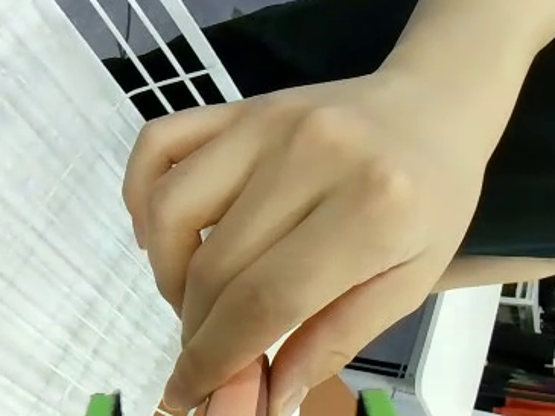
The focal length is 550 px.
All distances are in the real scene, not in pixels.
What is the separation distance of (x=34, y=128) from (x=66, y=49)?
0.263ft

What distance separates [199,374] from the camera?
15.3 cm

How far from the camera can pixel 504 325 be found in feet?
11.508

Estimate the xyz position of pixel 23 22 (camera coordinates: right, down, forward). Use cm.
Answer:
(-21.1, -16.3, 41.6)

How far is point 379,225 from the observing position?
14.8cm

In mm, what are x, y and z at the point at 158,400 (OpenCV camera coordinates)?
(-123, 200, 543)

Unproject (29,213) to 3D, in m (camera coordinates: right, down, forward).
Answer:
(-0.204, 0.001, 0.424)

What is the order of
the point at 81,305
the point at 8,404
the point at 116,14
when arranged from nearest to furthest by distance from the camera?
the point at 8,404 → the point at 81,305 → the point at 116,14

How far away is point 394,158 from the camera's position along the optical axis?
15.5 cm

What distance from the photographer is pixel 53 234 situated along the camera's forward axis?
0.444 metres

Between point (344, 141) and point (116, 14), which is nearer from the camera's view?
point (344, 141)

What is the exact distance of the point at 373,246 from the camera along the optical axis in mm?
149

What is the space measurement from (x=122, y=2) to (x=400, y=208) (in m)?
1.570

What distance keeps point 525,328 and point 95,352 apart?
3.757 metres

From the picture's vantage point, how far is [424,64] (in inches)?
7.82

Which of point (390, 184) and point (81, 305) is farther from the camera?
point (81, 305)

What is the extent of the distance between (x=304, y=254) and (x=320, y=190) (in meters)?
0.020

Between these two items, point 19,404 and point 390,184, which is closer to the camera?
point 390,184

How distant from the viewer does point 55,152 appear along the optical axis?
447 mm

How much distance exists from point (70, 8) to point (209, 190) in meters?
1.405

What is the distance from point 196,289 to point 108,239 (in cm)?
35.9

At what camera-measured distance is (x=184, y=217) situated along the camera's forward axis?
6.47 inches

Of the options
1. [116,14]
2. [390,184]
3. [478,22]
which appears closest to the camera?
[390,184]
